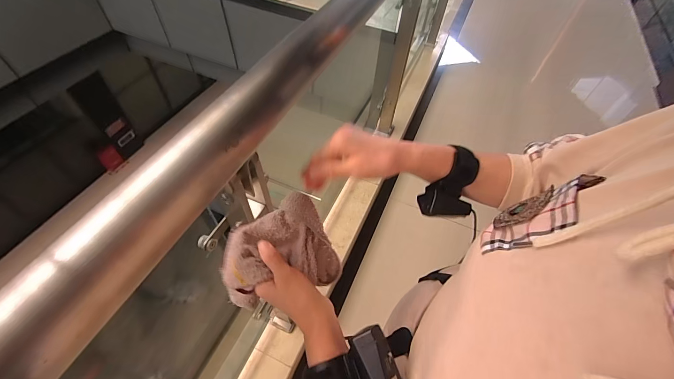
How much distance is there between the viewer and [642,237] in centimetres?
15.8

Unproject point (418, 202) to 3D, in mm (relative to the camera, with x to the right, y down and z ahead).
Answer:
(106, 17, 397)

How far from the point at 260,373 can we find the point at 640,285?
111.7cm

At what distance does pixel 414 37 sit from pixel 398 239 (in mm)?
1615

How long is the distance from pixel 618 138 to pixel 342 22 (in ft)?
1.22

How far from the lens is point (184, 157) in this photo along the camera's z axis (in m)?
0.27

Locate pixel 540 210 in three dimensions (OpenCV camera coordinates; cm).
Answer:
(17.3, 1.8, 26.1)

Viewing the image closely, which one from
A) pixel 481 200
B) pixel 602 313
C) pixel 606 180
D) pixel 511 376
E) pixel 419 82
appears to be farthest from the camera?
pixel 419 82

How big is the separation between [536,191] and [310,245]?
281 millimetres

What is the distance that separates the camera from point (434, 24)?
2268mm

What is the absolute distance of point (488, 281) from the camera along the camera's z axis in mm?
262

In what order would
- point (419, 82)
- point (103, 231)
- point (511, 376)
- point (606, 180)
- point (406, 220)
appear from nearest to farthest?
1. point (511, 376)
2. point (103, 231)
3. point (606, 180)
4. point (406, 220)
5. point (419, 82)

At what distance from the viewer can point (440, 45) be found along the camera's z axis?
223.6 centimetres

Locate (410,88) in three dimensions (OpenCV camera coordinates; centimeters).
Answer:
(45.0, -61.6, 188.1)

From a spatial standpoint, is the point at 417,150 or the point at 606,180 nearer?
the point at 606,180

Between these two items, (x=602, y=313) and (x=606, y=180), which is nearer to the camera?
(x=602, y=313)

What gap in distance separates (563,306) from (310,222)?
26.7cm

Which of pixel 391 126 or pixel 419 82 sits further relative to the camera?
pixel 419 82

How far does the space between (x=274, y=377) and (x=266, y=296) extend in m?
0.85

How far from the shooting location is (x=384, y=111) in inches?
64.02

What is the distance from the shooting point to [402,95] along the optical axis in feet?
5.95

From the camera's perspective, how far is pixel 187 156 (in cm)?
26.7

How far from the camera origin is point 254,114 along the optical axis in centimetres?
31.5
